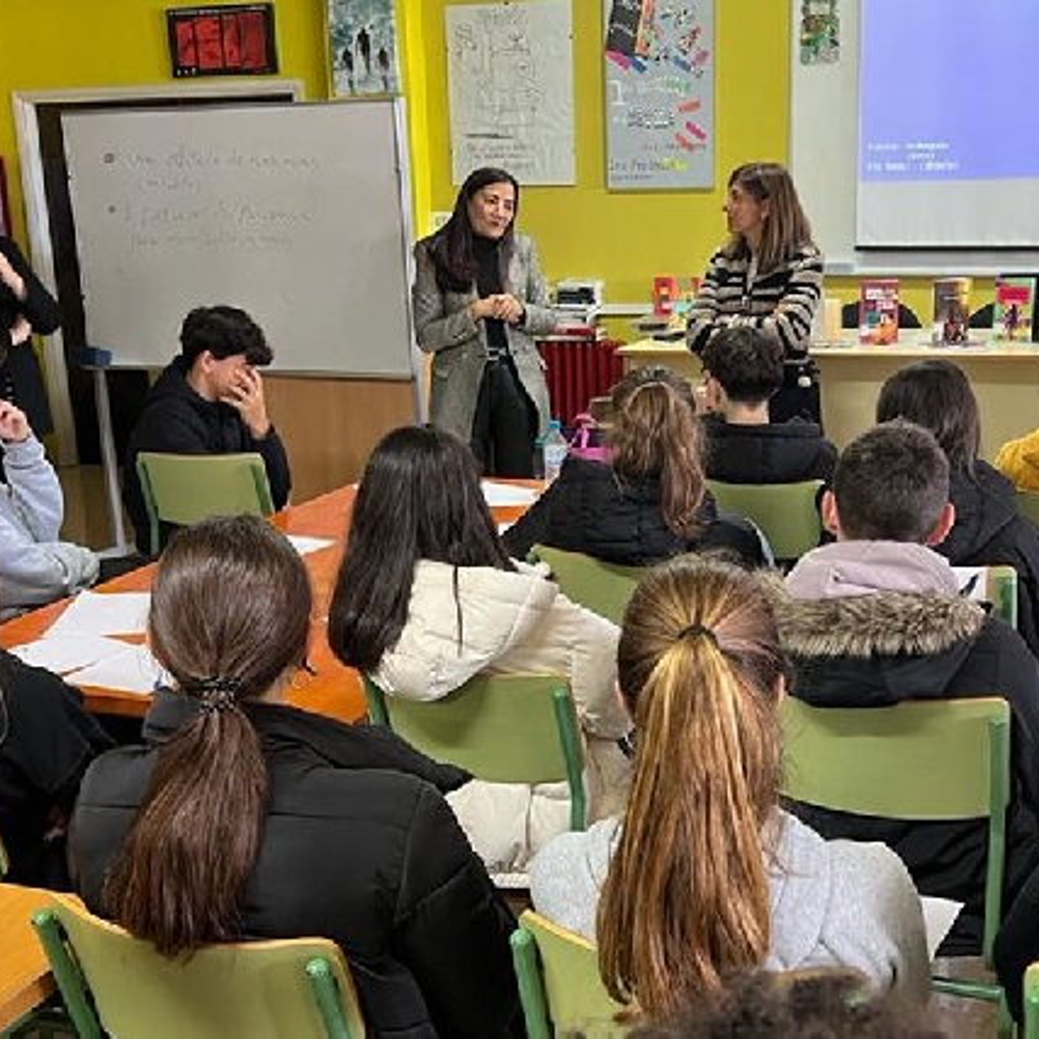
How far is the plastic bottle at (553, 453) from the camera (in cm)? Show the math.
Edge pixels: (550, 419), (550, 484)
Actual size ≈ 22.9 cm
Size in the image = 484 - 419 = 65 px
Focal length ≈ 1420 px
Distance from the camera = focal length · actual size / size in the image = 1420 · 22.9 / 65 = 500.3 cm
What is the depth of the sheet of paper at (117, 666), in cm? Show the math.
Edge pixels: (65, 676), (169, 682)
Actual size ≈ 19.0 cm
Size in the image = √((169 - 65)² + (682 - 676)²) = 104 px
Distance from the camera = focal length · actual size / size in the image = 1420 · 19.0 / 104 = 259.4 cm
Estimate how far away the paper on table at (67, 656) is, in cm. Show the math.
Edge pixels: (17, 657), (136, 646)
Actual size ≈ 22.8 cm
Size in the image = √((136 - 17)² + (657 - 646)²) = 120 px
Distance from the camera = focal length · actual size / size in the image = 1420 · 22.8 / 120 = 269.8 cm
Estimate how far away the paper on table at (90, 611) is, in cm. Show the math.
Edge pixels: (45, 631), (146, 631)
Actual size ≈ 20.7 cm
Size in the image = 146 - 45 = 101 px
Distance from the camera = focal length · actual size / size in the image = 1420 · 20.7 / 101 = 291.0 cm
